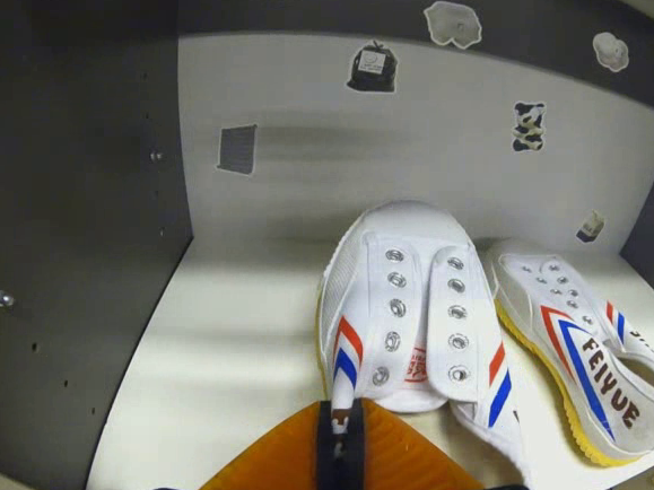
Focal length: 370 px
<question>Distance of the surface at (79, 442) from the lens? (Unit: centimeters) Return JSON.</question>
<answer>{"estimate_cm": 6.3}</answer>
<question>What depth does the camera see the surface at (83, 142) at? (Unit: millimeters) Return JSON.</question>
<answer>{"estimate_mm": 70}</answer>
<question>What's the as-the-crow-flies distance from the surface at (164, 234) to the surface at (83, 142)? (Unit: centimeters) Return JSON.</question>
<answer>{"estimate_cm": 6.3}</answer>
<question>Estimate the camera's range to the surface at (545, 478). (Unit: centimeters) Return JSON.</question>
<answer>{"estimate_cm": 6.9}</answer>
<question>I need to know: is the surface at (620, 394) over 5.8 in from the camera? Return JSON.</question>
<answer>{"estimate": false}</answer>
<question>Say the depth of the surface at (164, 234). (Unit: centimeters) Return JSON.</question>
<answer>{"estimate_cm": 12.9}</answer>
